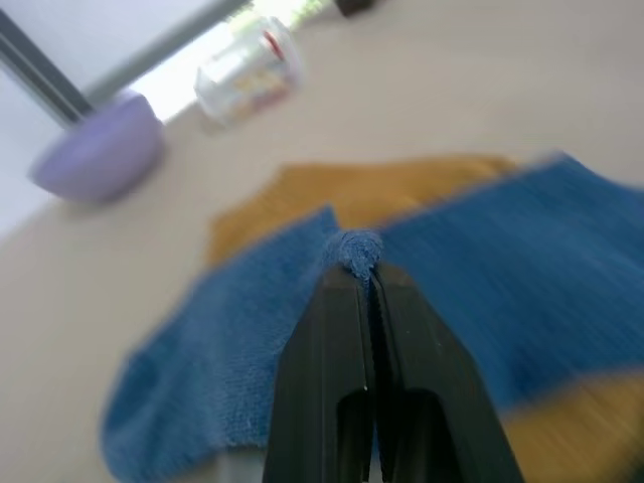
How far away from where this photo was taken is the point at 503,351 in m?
0.11

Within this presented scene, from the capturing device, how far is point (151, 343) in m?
0.20

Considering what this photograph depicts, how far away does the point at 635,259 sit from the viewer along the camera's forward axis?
0.384 feet

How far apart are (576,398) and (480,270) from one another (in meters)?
0.05

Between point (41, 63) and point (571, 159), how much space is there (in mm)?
675

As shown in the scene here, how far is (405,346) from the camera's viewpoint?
0.07 meters

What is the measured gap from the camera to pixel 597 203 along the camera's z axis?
0.14m

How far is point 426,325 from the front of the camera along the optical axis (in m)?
0.07

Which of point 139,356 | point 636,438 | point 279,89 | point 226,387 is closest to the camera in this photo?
point 636,438

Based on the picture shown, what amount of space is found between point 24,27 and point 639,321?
28.94 inches

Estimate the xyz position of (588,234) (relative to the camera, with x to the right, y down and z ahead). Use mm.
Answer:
(87, -3, 128)

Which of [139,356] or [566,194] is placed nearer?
[566,194]

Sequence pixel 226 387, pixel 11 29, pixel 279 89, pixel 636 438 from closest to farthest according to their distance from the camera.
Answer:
pixel 636 438 → pixel 226 387 → pixel 279 89 → pixel 11 29

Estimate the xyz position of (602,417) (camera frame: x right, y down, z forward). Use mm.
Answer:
(68, 42, 95)

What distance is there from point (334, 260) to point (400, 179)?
4.68 inches

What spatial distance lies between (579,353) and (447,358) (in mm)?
62

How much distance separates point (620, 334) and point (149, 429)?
16.5 cm

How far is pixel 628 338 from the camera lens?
100 millimetres

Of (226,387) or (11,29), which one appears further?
(11,29)

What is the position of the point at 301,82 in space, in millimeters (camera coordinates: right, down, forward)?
(-20, -155, 376)

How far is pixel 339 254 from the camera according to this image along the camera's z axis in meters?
0.10

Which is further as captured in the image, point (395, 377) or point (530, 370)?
point (530, 370)

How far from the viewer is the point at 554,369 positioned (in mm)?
103
